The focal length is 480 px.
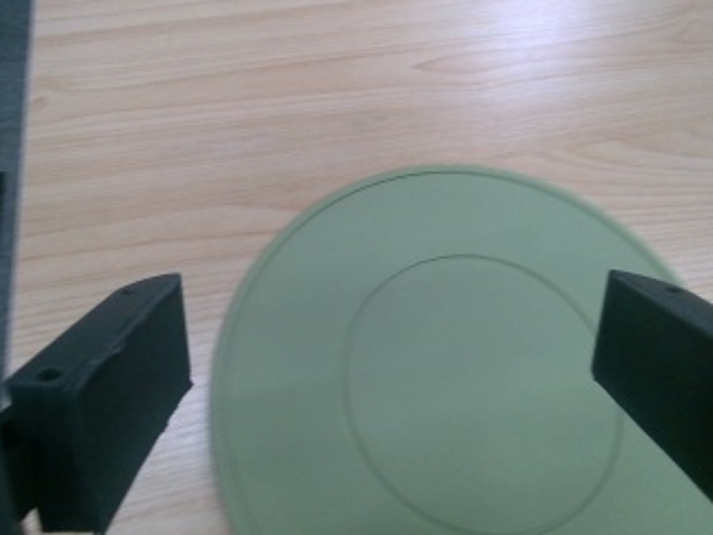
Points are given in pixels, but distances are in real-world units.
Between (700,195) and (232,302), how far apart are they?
18.0 centimetres

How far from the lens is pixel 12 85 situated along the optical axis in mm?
1027

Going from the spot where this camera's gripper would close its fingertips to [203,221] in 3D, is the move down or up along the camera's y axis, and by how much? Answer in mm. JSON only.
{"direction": "up", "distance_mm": 23}

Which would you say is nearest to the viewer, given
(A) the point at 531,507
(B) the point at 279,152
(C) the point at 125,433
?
(C) the point at 125,433

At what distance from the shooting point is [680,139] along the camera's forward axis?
20.1cm

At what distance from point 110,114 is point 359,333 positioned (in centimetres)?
13.4

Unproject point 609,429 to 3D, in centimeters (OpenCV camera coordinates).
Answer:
(7.4, 4.7, 14.3)

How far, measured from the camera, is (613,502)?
135 mm

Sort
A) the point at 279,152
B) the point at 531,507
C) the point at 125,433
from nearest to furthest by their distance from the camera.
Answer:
the point at 125,433 < the point at 531,507 < the point at 279,152

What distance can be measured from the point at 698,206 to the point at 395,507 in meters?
0.158

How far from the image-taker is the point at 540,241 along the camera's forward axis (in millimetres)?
171

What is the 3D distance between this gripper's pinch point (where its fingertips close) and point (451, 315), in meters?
0.052

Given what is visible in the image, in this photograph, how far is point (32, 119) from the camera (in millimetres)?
188

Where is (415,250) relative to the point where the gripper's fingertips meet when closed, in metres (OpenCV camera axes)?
(0.014, -0.012, 0.056)

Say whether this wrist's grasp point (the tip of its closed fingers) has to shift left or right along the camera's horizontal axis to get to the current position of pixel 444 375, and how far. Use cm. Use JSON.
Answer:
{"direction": "right", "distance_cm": 2.0}

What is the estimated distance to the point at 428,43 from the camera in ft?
0.708

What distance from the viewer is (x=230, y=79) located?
0.657 ft

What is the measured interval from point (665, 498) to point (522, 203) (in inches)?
3.94

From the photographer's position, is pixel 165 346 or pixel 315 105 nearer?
pixel 165 346

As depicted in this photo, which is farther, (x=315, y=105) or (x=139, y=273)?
(x=315, y=105)

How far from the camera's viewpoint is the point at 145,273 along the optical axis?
0.162m

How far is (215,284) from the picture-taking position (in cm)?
16.2

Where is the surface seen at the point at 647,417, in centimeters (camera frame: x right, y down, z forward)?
(5.2, 2.7, 8.8)

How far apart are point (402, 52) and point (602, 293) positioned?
13.0 centimetres

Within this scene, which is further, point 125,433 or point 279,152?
point 279,152

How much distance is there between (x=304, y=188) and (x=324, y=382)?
7.3cm

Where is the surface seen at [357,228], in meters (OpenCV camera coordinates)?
(0.000, -0.014, 0.170)
